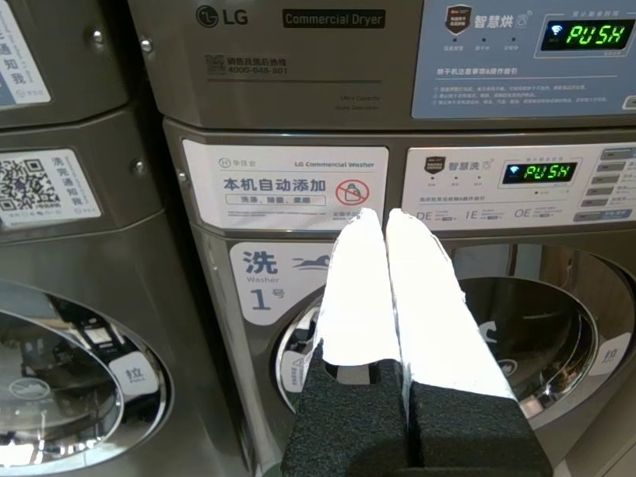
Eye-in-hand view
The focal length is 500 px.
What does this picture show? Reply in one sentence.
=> A gripper with white-covered fingertips is held in front of LG commercial washers and dryers labelled in Chinese.
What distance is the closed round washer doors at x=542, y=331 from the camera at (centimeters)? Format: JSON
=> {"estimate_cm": 73.7}
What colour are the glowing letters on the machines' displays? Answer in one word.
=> Green
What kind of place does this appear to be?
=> A self-service laundry room
